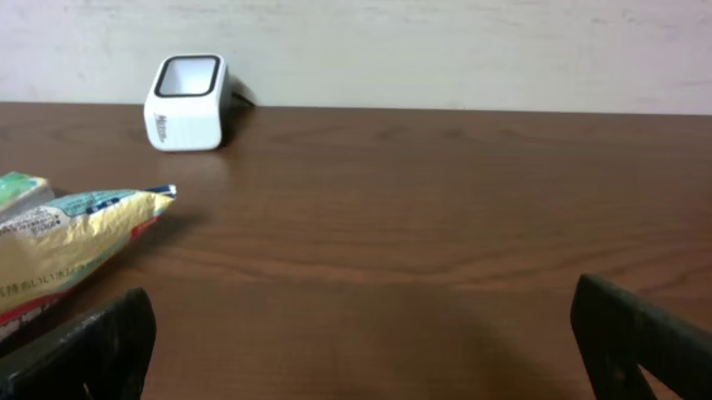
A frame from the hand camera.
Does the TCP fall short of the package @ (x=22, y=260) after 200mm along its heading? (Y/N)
N
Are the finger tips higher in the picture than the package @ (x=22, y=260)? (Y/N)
N
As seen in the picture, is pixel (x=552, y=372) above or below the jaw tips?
below
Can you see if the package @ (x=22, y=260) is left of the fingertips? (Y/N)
Y
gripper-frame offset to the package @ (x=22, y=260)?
left by 204mm, down by 82mm, forward by 130mm
